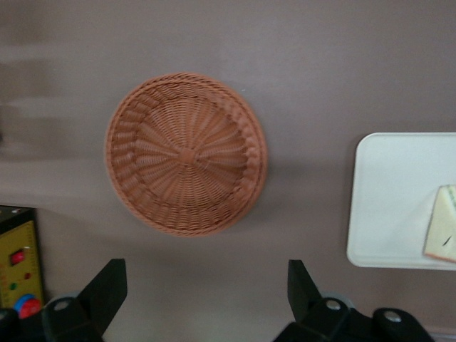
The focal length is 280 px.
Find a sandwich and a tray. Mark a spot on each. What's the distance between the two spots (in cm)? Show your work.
Sandwich: pixel (443, 228), depth ≈ 52.4 cm
Tray: pixel (395, 199), depth ≈ 52.1 cm
Difference across the image ≈ 10.8 cm
Depth difference = 52.4 - 52.1 = 0.3 cm
Distance = √(difference across the image² + depth difference²) = √(10.8² + 0.3²) = 10.8 cm
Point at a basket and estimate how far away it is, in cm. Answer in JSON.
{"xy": [187, 153], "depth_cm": 53.2}
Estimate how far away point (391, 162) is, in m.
0.506
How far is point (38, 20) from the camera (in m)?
0.514
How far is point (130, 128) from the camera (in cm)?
51.3
